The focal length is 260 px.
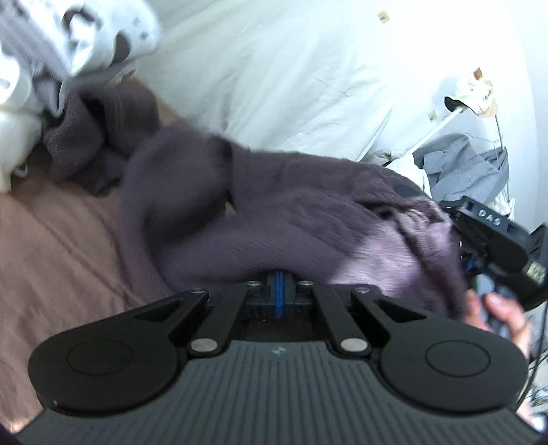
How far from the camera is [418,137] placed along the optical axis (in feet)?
3.76

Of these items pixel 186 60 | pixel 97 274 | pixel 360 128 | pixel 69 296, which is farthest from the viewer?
pixel 360 128

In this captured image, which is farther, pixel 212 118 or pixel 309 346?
pixel 212 118

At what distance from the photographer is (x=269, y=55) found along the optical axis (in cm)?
62.4

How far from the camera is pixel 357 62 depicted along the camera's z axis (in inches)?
28.90

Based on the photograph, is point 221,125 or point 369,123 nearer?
point 221,125

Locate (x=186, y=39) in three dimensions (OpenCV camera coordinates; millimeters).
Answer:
(-259, -496, 563)

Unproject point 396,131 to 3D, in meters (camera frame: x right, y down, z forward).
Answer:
(0.570, -0.403, 1.102)

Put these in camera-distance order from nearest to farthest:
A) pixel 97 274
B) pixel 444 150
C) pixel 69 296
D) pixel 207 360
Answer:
pixel 207 360 < pixel 69 296 < pixel 97 274 < pixel 444 150

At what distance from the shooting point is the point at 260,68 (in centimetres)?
63.6

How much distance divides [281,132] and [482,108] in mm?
960

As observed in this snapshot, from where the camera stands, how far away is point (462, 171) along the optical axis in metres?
1.05

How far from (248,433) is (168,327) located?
42 millimetres

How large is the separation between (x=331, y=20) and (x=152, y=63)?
0.56 metres

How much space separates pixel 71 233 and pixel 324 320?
20.0cm

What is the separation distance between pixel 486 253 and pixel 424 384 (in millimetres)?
173

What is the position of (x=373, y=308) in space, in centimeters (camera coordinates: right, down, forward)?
(3.2, 3.2, 7.9)

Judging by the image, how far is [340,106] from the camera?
2.569 ft

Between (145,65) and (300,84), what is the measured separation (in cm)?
46.2

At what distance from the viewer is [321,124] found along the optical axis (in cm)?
78.8

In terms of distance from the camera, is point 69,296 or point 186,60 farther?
point 186,60

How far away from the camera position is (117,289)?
0.552 ft

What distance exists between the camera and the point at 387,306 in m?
0.08
